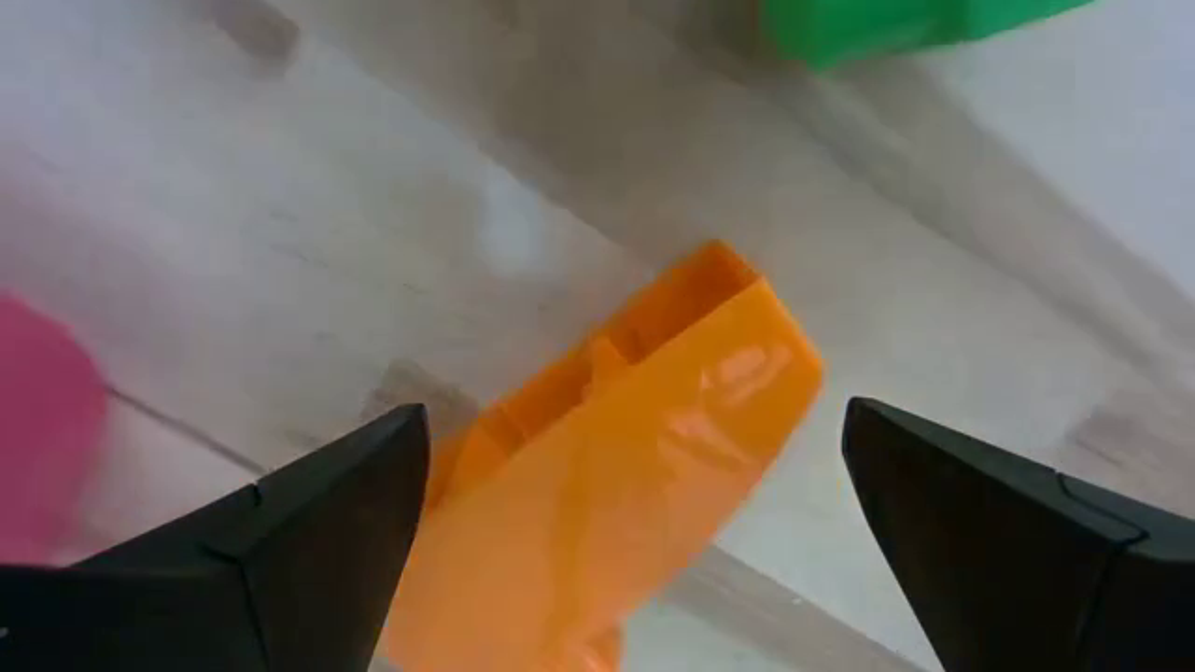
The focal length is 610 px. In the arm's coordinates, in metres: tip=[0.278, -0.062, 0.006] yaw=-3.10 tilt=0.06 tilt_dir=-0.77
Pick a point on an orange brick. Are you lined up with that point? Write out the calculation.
Orange brick: pixel (617, 448)
Where the gripper would land: (653, 434)
Gap right in the picture ≈ -0.007 m
Gap up in the picture ≈ -0.001 m
Picture right, in the arm's axes = (cos(yaw), sin(yaw)) = (cos(-3.10), sin(-3.10)) = (-0.999, -0.042)
Picture up, in the arm's axes = (-sin(yaw), cos(yaw)) = (0.042, -0.999)
Move = gap right × picture right + gap up × picture up = -0.007 × (-0.999, -0.042) + (-0.001) × (0.042, -0.999) = (0.007, 0.001) m
Target = tip + move = (0.278, -0.062) + (0.007, 0.001) = (0.285, -0.061) m
Length of the move = √(0.007² + 0.001²) = 0.007 m
Lined up (within 0.02 m)? 0.007 < 0.02, so yes
